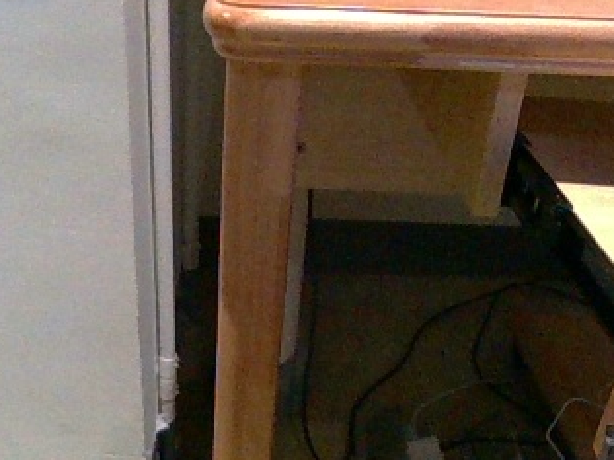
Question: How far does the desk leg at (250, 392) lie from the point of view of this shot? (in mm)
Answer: About 470 mm

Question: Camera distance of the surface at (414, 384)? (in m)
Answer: About 1.311 m

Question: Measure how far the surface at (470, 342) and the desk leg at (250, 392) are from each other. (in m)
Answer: About 1.035 m

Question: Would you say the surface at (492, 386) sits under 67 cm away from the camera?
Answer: Nope

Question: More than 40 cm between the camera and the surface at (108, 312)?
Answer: Yep

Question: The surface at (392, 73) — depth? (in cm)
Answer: About 44.9 cm

